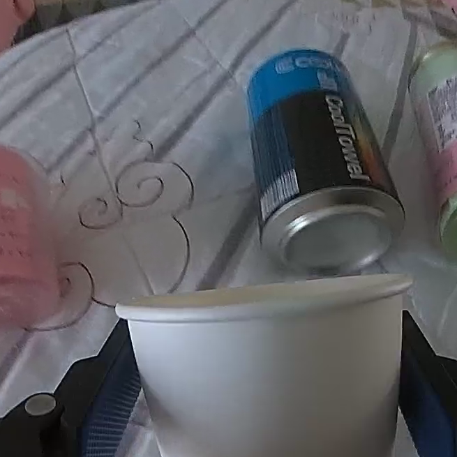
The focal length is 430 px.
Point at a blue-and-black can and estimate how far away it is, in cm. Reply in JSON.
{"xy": [333, 211], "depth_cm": 16.3}
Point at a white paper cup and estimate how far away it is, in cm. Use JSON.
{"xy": [271, 388], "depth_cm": 7.2}
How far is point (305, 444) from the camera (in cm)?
7.3
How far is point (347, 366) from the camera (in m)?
0.075
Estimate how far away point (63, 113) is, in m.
0.270
